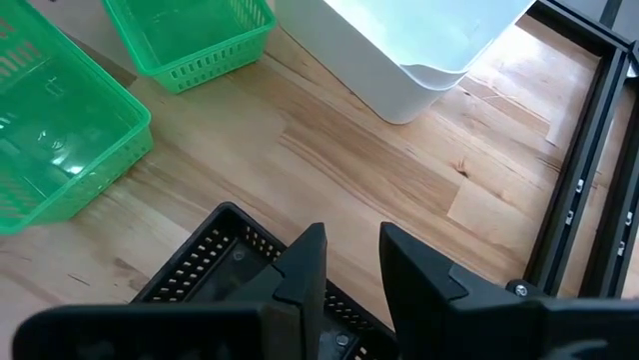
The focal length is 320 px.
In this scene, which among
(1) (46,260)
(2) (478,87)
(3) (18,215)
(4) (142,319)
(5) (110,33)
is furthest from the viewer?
(2) (478,87)

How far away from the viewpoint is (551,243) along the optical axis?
0.967 feet

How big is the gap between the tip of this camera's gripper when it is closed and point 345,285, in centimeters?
17.8

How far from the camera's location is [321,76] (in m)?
0.322

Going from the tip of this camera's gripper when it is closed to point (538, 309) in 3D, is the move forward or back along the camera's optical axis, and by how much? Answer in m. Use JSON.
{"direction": "back", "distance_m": 0.070}

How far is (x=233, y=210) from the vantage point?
0.713 feet

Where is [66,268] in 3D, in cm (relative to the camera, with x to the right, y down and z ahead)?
(-19.7, 6.6, 24.4)

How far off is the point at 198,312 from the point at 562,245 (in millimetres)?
358

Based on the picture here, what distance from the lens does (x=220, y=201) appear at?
10.82 inches

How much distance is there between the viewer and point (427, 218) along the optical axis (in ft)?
0.988

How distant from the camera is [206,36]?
1.028 ft

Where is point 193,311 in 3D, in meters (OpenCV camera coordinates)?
(-0.014, 0.014, 0.034)

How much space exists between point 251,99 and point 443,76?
17.1cm

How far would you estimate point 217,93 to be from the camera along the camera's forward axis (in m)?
0.300

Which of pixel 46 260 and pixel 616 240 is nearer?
pixel 46 260

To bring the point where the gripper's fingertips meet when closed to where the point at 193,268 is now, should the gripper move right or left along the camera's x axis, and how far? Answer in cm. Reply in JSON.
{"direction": "left", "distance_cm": 10.2}

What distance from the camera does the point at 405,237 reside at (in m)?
0.093

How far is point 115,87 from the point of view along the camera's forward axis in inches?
8.91

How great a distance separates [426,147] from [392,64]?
10.9 cm

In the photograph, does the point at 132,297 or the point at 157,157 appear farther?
the point at 157,157

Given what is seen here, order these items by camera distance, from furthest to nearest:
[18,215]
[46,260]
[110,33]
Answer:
1. [110,33]
2. [46,260]
3. [18,215]

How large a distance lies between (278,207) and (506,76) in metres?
0.291

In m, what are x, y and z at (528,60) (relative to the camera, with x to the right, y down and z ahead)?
(0.235, -0.139, 0.369)

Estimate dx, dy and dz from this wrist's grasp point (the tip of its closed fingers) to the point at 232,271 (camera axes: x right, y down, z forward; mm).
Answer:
(-84, 54, 150)

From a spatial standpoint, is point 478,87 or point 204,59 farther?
point 478,87

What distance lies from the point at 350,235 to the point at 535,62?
0.983 ft

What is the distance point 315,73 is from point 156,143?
0.161 m
